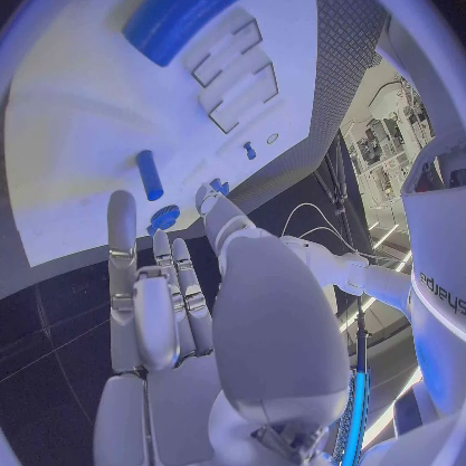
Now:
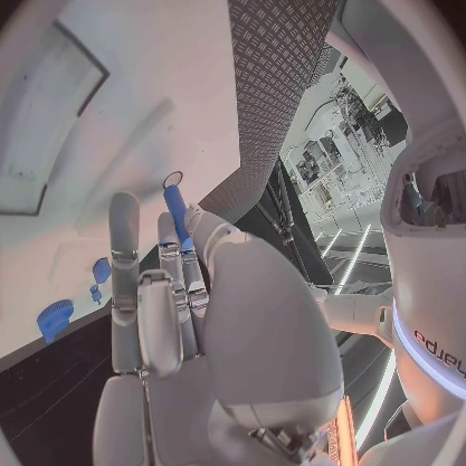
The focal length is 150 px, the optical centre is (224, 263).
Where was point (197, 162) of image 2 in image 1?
[284, 130]
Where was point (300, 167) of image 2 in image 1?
[361, 144]
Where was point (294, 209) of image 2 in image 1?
[349, 183]
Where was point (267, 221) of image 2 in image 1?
[322, 190]
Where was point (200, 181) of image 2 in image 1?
[282, 142]
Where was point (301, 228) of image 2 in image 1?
[353, 203]
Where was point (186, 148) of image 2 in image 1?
[282, 121]
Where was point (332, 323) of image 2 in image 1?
[368, 290]
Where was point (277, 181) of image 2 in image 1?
[335, 153]
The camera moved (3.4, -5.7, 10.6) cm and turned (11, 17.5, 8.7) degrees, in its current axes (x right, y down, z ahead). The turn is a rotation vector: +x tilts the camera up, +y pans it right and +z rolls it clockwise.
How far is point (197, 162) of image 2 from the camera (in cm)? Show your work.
In image 1: (284, 130)
Lens distortion: too large to triangulate
Depth by eye: about 14.1 cm
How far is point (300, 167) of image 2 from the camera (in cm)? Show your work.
In image 1: (361, 144)
Lens distortion: too large to triangulate
Depth by eye: about 279.6 cm
